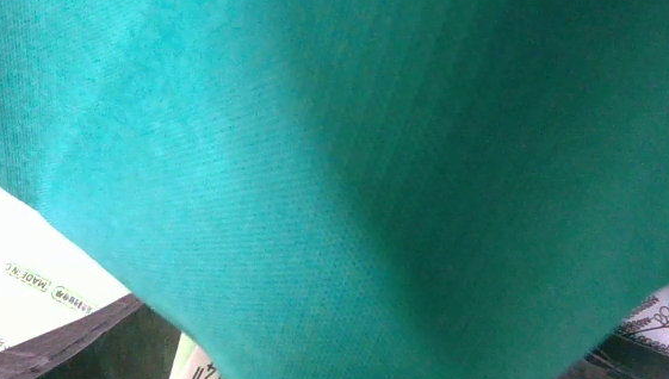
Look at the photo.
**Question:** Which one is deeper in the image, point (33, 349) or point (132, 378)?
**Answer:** point (132, 378)

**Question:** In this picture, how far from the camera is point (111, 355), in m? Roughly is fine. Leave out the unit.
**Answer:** 0.10

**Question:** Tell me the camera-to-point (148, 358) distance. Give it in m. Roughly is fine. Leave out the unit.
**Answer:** 0.12

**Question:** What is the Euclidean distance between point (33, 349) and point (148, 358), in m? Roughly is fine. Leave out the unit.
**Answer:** 0.03

